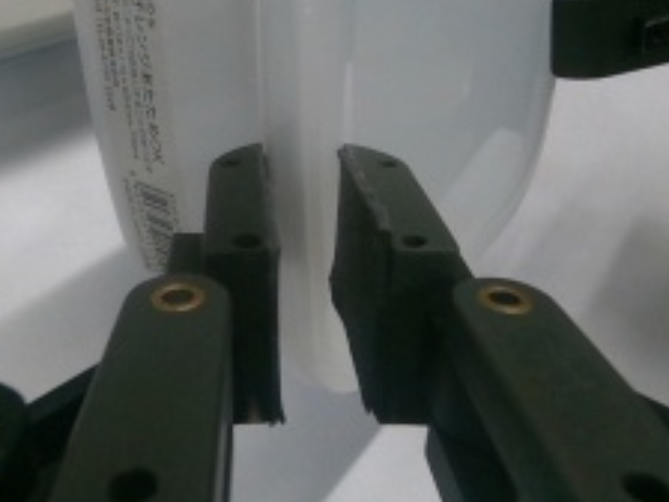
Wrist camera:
The printed label located at (141, 129) nearer to the lens than the point at (67, 243)? Return a boolean.
true
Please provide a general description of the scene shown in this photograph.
Two dark gripper fingers extend from the bottom of the view towards a translucent whitish plastic container. The container bears a label with dark printed text and a barcode on its left side. It rests on a pale surface marked by soft shadows.
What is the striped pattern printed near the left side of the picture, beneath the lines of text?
A barcode
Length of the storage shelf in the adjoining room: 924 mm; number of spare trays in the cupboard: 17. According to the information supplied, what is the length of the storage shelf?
The storage shelf is 924 mm long.
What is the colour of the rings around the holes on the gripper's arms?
Brassy gold
